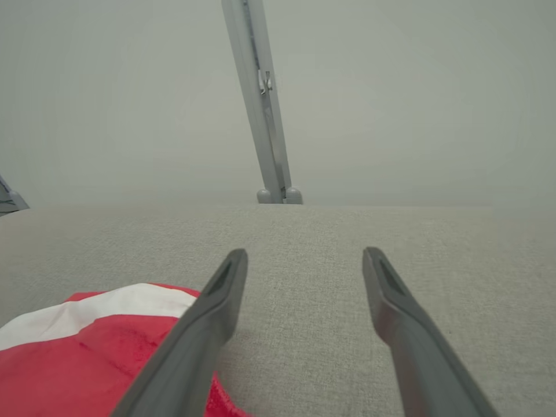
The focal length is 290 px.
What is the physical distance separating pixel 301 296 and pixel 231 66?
0.511 meters

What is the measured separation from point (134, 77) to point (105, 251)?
0.460 meters

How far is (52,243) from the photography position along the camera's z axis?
16.76 inches

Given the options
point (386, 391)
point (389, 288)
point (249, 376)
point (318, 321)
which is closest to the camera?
point (389, 288)

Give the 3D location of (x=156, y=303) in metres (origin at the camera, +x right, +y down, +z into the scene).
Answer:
(-0.087, 0.068, 0.206)

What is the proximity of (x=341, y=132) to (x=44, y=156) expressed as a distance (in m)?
0.887

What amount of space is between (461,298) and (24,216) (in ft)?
2.288

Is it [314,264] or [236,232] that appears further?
[236,232]

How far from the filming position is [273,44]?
56.2 centimetres

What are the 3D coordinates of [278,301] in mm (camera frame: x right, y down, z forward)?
(0, 86, 258)

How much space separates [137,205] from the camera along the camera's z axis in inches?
19.85

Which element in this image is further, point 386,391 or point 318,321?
point 318,321

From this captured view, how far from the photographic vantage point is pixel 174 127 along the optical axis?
71.6cm

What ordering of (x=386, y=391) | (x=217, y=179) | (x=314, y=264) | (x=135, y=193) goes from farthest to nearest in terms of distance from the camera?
(x=135, y=193) → (x=217, y=179) → (x=314, y=264) → (x=386, y=391)

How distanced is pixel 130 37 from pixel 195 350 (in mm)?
733

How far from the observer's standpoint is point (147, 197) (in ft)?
2.863

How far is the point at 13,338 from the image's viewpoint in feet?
0.701

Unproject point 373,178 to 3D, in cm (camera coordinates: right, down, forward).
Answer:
(21.5, -6.9, 64.0)

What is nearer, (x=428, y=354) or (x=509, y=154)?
(x=428, y=354)

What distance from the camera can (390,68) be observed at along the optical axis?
0.513 meters

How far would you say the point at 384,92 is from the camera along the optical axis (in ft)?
1.767

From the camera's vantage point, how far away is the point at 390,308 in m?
0.077

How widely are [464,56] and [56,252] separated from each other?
68.8 centimetres
